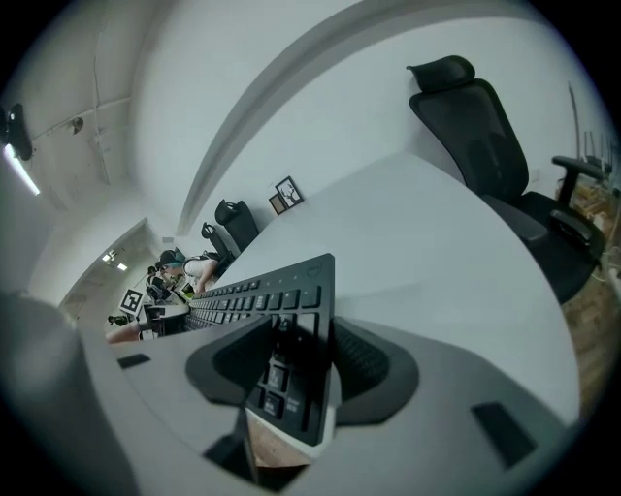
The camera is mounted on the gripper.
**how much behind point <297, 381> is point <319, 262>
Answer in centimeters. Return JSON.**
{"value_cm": 4}

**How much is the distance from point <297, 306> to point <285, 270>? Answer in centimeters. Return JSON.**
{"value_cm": 4}

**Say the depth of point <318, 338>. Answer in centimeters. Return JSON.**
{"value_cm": 9}

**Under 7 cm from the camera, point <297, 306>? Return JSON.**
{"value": false}

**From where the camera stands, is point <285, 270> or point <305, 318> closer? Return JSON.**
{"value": "point <305, 318>"}

